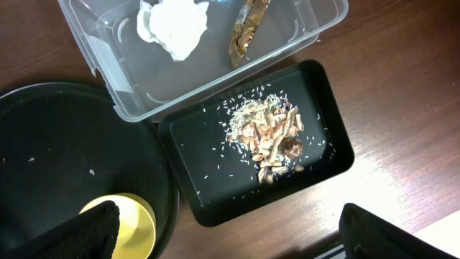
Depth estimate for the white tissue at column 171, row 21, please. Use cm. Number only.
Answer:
31.3
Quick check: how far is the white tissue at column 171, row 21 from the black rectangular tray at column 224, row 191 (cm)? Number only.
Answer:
27.5
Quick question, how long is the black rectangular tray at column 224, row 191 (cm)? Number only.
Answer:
27.7
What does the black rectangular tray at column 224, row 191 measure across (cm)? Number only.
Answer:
19.3
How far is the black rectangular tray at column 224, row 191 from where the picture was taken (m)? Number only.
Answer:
0.398
